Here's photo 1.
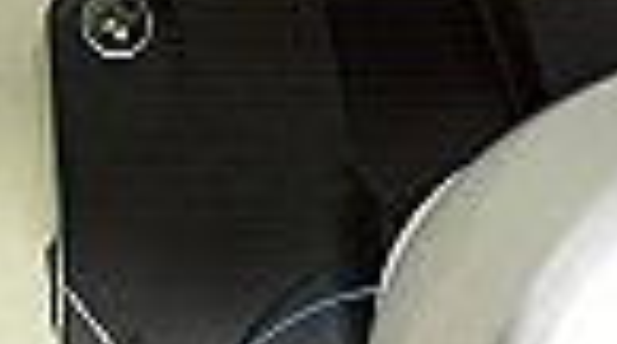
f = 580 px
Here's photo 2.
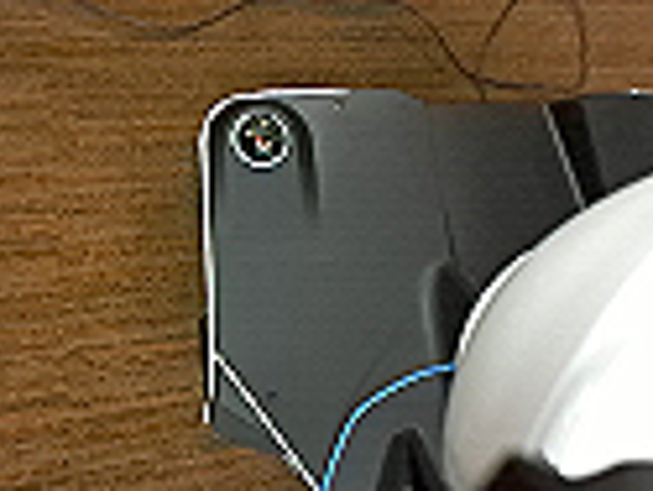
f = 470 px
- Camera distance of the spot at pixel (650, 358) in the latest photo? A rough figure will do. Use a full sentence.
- Measured from the camera, the spot at pixel (650, 358) in the latest photo is 12 cm away.
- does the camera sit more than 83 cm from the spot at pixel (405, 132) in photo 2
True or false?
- false
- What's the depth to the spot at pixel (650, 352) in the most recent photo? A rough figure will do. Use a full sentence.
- The camera sees the spot at pixel (650, 352) in the most recent photo at a depth of 12 cm.
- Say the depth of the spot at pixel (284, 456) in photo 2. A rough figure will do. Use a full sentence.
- The scene depth at the spot at pixel (284, 456) in photo 2 is 39 cm.
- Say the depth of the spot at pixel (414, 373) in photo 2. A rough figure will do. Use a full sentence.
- Looking through the camera, the spot at pixel (414, 373) in photo 2 is about 41 cm away.
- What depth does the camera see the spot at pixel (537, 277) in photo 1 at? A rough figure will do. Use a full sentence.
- The camera sees the spot at pixel (537, 277) in photo 1 at a depth of 21 cm.
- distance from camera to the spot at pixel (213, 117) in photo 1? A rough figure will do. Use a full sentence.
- From where the picture was taken, the spot at pixel (213, 117) in photo 1 is about 44 cm away.
